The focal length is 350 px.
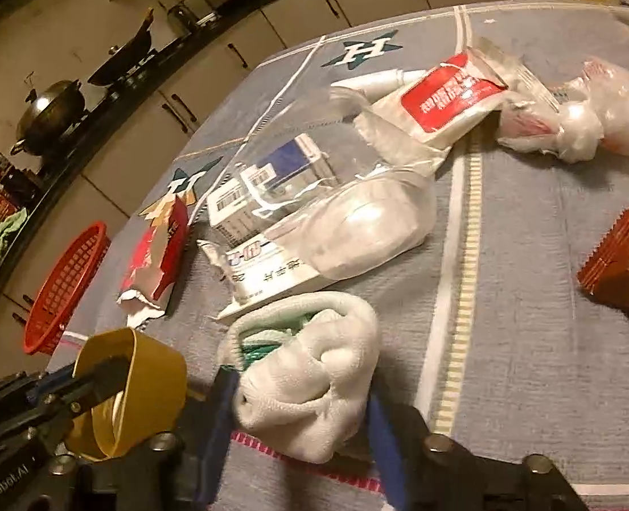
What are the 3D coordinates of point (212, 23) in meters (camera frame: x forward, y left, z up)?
(1.336, 0.462, 1.116)

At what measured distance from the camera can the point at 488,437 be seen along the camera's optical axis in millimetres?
98

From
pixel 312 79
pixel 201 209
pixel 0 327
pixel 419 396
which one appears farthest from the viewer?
pixel 0 327

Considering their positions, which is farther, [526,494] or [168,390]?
[168,390]

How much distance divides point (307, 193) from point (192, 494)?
6.43 inches

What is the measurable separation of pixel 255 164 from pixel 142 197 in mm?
899

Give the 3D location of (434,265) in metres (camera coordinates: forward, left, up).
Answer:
(0.153, -0.055, -0.004)

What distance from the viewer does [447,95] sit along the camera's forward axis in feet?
0.598

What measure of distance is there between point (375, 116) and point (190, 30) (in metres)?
1.785

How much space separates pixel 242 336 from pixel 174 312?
11.7cm

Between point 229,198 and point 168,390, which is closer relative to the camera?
point 168,390

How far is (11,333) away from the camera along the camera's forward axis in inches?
24.28

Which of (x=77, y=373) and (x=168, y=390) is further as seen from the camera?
(x=77, y=373)

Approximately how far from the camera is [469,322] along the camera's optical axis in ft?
0.423

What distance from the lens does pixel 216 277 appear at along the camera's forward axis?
0.711ft

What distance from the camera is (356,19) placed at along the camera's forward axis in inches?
49.18

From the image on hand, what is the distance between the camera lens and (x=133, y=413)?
4.33 inches

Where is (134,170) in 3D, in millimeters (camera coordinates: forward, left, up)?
(932, 536, 267)

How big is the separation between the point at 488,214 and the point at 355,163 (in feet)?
0.328

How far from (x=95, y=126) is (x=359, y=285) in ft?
3.679

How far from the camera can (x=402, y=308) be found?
14.8cm

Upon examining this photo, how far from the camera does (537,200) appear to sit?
0.146 metres

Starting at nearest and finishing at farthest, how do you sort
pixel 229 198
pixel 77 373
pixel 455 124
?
pixel 77 373 < pixel 455 124 < pixel 229 198
